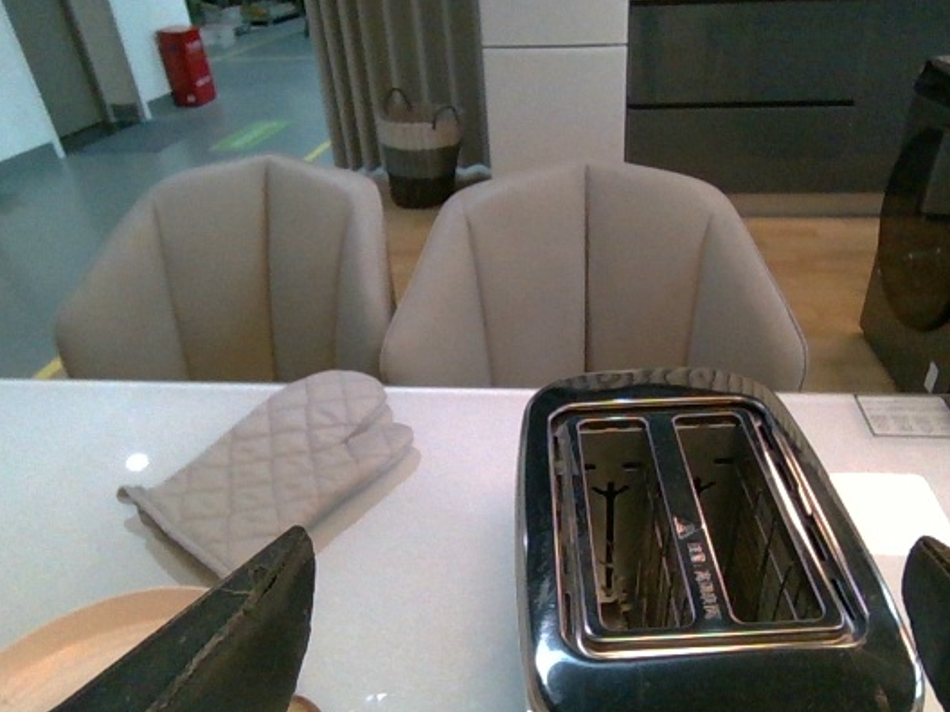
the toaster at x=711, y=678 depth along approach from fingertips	3.9 inches
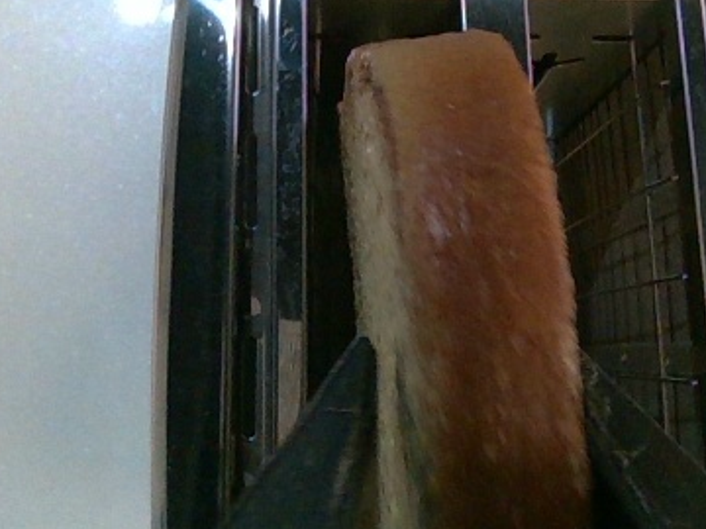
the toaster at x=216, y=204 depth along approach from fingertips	2.9 inches
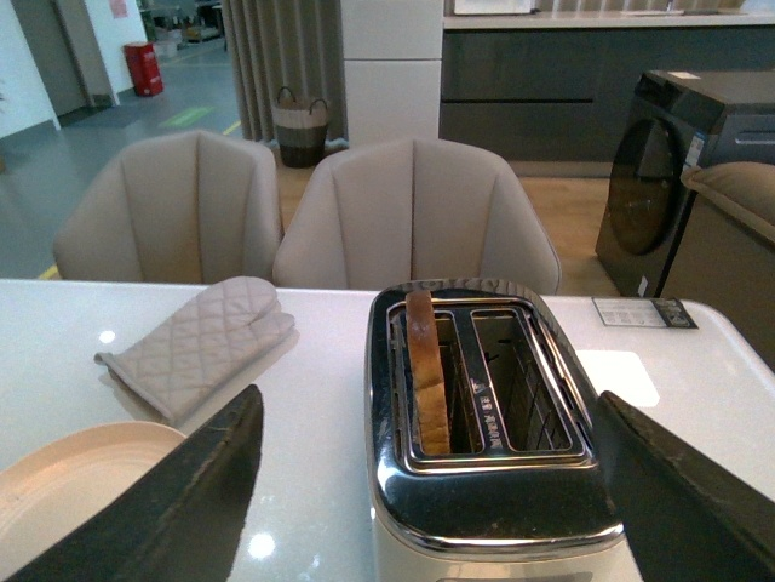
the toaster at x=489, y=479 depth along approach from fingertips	4.1 inches
